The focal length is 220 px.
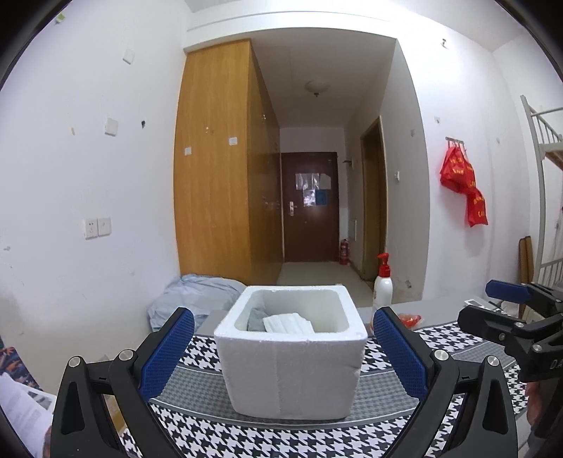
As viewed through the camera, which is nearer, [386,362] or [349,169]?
[386,362]

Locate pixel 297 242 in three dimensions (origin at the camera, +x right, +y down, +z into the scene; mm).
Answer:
(272, -53, 4027)

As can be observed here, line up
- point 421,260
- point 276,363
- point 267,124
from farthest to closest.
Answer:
point 267,124 > point 421,260 > point 276,363

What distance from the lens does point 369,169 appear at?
2619 millimetres

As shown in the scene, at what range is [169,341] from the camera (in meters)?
0.08

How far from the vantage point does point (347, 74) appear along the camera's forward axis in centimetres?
178.3

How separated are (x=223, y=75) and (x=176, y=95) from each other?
1.343 feet

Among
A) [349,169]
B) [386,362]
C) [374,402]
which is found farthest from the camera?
[349,169]

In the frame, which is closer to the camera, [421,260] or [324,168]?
[421,260]

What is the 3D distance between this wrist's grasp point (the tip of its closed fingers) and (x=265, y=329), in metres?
0.21

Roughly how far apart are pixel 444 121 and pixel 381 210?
58.27 inches

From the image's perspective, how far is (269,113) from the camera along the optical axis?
7.780 feet

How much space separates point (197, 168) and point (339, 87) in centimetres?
204.2

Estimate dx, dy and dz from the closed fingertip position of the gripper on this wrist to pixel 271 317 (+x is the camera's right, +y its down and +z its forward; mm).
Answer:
(-18, 80, 197)

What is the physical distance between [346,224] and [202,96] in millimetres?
3251

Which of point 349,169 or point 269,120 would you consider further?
point 349,169

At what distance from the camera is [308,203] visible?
3.90m

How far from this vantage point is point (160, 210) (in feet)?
4.29

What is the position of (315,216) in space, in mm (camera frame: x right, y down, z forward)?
(598, -530, 3925)

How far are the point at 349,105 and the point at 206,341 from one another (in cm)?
333.6

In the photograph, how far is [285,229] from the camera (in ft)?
13.14

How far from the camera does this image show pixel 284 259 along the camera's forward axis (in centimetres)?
411.3

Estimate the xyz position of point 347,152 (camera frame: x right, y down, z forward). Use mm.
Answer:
(1162, -1668, 3550)

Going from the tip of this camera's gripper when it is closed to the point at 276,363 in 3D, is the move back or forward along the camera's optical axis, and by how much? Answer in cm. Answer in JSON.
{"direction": "forward", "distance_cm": 9.4}

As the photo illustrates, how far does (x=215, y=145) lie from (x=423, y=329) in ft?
5.14

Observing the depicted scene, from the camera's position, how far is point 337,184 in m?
3.79

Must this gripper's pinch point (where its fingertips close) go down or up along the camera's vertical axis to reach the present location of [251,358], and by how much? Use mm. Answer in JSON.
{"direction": "down", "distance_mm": 98}
